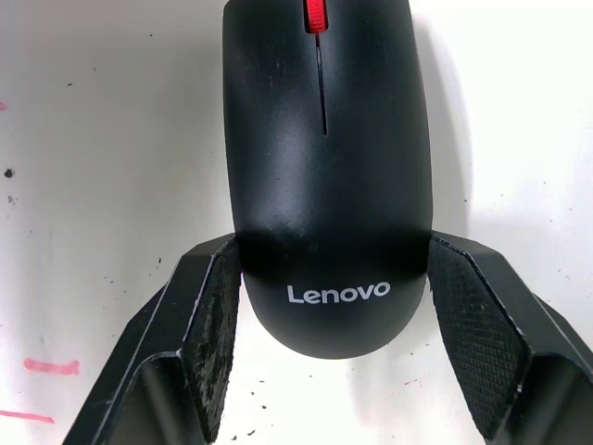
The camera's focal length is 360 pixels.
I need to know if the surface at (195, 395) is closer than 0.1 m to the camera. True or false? True
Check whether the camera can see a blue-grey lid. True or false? False
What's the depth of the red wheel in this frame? About 0.10 m
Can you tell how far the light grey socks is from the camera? This photo doesn't show any light grey socks.
